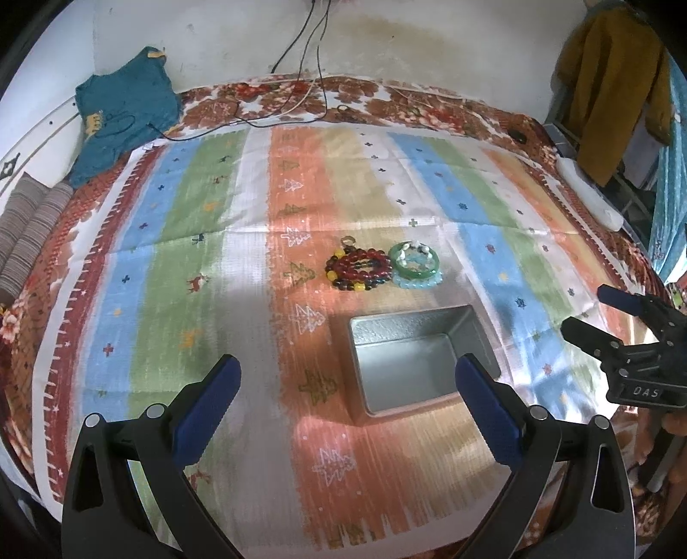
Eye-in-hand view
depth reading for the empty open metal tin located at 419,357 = 0.286 meters
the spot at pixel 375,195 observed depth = 0.454 meters
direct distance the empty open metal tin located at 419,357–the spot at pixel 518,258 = 0.307 meters
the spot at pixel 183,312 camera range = 0.278 meters
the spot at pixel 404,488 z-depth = 0.192 meters
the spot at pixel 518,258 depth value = 0.425 meters
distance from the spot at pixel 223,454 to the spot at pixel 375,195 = 0.446 meters
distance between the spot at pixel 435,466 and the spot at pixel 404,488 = 0.038 meters
